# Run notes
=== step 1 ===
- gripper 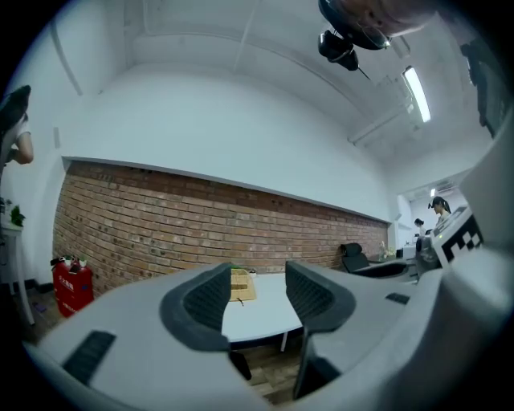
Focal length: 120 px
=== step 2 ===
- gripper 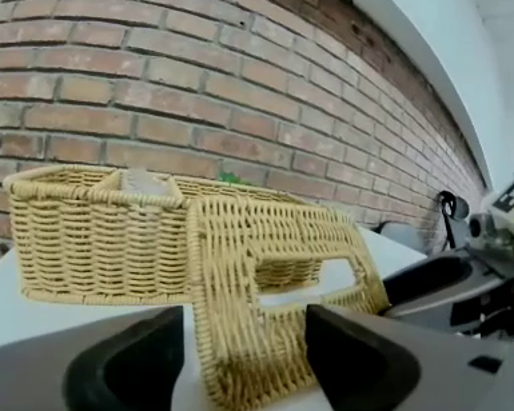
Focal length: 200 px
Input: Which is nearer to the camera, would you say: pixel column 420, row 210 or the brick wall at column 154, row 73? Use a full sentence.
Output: Of pixel column 420, row 210 and the brick wall at column 154, row 73, the camera is closer to the brick wall at column 154, row 73.
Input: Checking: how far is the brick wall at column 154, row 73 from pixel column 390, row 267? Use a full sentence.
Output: Going straight from the brick wall at column 154, row 73 to pixel column 390, row 267 covers 60.3 cm.
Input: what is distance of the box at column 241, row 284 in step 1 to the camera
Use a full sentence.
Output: From the lens, the box at column 241, row 284 in step 1 is about 53.6 cm away.
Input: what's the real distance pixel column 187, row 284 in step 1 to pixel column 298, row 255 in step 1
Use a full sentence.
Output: The Euclidean distance from pixel column 187, row 284 in step 1 to pixel column 298, row 255 in step 1 measures 114.4 cm.
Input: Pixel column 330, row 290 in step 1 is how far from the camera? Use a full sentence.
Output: Pixel column 330, row 290 in step 1 lies at roughly 5.5 cm from the camera.
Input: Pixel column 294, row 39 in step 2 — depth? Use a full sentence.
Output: In camera coordinates, pixel column 294, row 39 in step 2 has a depth of 41.6 cm.
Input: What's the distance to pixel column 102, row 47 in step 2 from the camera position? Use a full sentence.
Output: Relative to the camera, pixel column 102, row 47 in step 2 sits at a depth of 26.5 cm.
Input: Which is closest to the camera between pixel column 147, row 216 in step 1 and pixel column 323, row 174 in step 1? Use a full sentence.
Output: Looking at pixel column 147, row 216 in step 1 and pixel column 323, row 174 in step 1, the camera sits closer to pixel column 147, row 216 in step 1.
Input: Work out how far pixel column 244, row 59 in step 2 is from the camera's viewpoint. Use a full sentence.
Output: The camera sees pixel column 244, row 59 in step 2 at a depth of 38.6 cm.
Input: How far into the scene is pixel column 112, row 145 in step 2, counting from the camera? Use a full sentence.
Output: From where the picture was taken, pixel column 112, row 145 in step 2 is about 32.5 cm away.
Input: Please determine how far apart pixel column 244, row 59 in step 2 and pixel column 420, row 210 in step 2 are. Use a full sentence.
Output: The actual distance between pixel column 244, row 59 in step 2 and pixel column 420, row 210 in step 2 is close to 106.5 cm.
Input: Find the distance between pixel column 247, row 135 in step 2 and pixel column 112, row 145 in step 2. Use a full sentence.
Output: The direct distance between pixel column 247, row 135 in step 2 and pixel column 112, row 145 in step 2 works out to 27.8 cm.
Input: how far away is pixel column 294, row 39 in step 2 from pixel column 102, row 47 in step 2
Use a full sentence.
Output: The distance from pixel column 102, row 47 in step 2 to pixel column 294, row 39 in step 2 is 42.7 cm.
